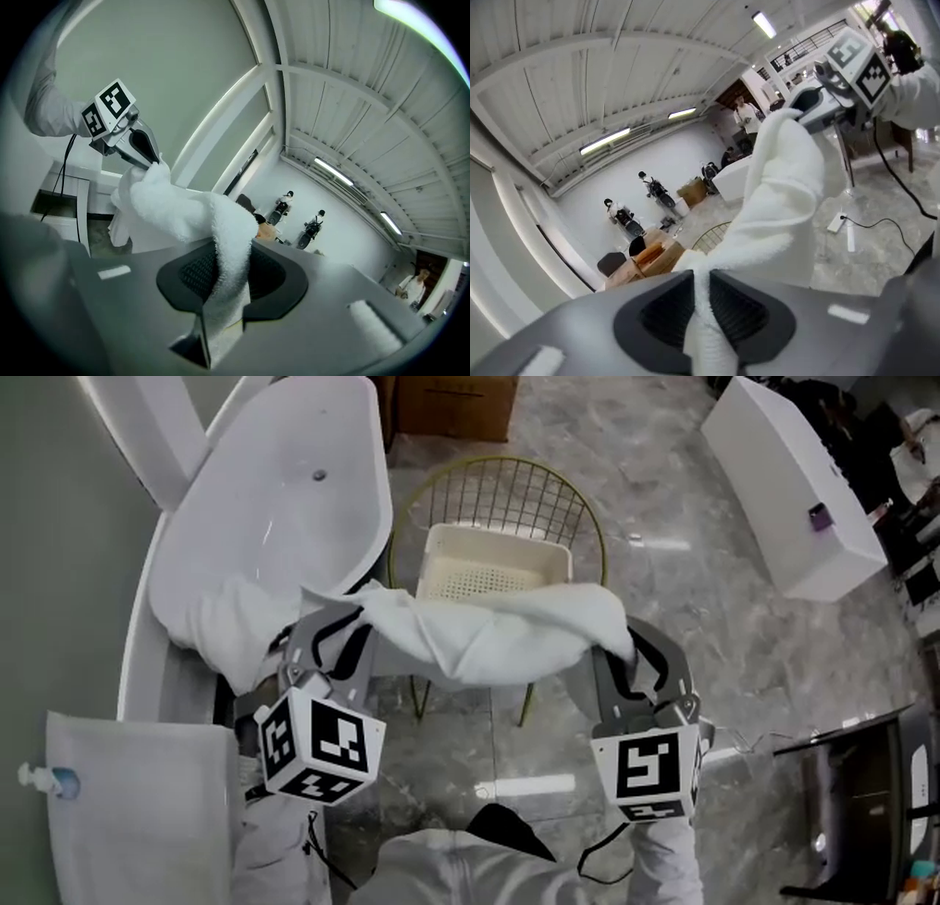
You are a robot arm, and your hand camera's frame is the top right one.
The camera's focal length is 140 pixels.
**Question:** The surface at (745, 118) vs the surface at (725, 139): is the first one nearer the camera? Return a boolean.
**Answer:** True

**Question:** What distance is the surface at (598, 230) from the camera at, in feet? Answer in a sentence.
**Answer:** It's roughly 8.9ft from the lens.

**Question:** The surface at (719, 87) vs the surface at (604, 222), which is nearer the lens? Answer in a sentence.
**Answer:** The surface at (604, 222) is nearer.

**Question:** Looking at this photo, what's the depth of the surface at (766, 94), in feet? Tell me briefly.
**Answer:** Around 15.7ft.

